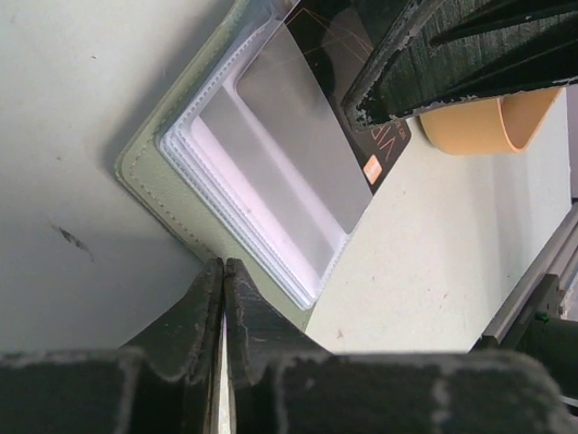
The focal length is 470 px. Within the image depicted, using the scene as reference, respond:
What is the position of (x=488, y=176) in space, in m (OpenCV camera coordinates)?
(0.146, -0.030, 0.368)

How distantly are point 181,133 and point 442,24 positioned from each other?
0.08 meters

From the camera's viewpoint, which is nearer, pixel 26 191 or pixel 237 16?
pixel 26 191

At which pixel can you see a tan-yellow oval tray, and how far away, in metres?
(488,124), 0.244 metres

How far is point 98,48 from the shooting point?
0.389ft

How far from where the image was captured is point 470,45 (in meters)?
0.14

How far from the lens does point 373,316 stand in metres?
0.24

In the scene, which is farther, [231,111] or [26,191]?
[231,111]

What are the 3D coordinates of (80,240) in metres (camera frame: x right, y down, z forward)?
(-0.054, 0.006, 0.115)

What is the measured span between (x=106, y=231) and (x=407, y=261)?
184 mm

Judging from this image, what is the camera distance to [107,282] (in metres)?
0.12

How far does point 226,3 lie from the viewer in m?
0.15

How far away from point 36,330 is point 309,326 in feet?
0.37

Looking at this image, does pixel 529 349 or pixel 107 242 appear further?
pixel 529 349

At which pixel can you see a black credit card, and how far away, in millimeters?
(331, 25), 169 millimeters

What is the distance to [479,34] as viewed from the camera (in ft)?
0.46

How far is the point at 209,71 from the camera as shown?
139 millimetres

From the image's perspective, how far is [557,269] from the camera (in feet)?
1.74

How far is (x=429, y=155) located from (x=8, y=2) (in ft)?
0.77
